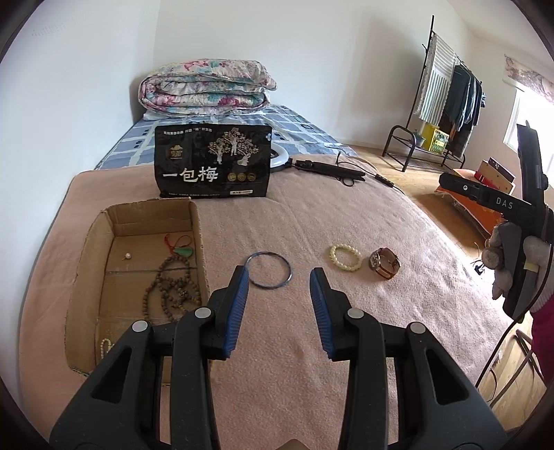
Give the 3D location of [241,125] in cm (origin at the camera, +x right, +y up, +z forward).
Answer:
(-6.8, 17.6, 37.5)

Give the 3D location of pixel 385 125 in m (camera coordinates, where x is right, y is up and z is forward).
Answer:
(1.164, 1.009, 1.942)

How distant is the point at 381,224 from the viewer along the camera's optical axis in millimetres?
449

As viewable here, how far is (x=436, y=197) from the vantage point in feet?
4.768

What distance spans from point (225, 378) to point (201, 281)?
120 millimetres

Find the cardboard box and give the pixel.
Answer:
(90, 239)

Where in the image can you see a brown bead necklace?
(173, 287)

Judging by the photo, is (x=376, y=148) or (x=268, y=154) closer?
(x=268, y=154)

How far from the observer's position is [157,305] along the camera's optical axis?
0.746 feet

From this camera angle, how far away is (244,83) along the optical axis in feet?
3.137

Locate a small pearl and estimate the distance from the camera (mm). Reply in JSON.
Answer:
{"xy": [128, 256], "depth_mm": 270}

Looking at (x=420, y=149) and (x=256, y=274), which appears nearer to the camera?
(x=256, y=274)

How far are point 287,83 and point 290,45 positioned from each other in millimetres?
331

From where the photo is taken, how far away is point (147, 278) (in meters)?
0.254

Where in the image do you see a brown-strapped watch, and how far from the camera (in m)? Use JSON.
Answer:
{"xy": [384, 264], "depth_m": 0.350}

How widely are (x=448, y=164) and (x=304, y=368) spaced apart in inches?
135.21

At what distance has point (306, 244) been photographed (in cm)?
36.7

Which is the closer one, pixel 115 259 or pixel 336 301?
pixel 336 301

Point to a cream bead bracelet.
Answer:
(332, 256)

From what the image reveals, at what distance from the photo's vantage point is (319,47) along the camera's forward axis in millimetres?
1279

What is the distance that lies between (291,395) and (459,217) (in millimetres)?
1836

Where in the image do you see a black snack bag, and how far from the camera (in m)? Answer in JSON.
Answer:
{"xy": [213, 166], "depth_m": 0.401}

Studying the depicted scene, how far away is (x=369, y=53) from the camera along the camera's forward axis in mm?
1376
